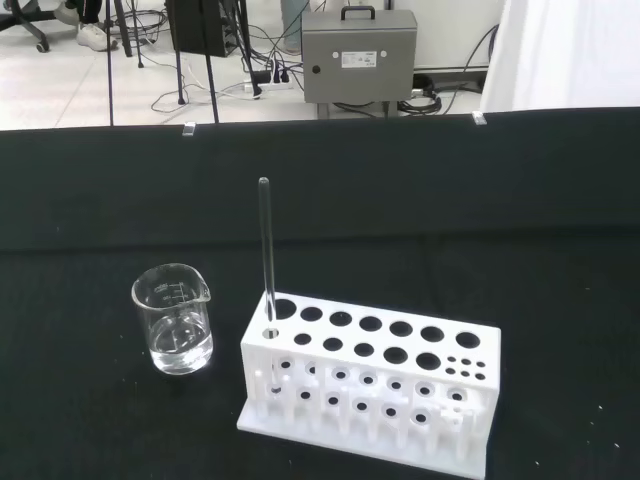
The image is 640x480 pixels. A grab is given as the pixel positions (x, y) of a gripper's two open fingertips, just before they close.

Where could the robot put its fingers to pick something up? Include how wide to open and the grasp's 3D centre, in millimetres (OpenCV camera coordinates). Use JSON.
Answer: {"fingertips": [[127, 318], [218, 295]], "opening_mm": 90, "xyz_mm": [-149, 66, 614]}

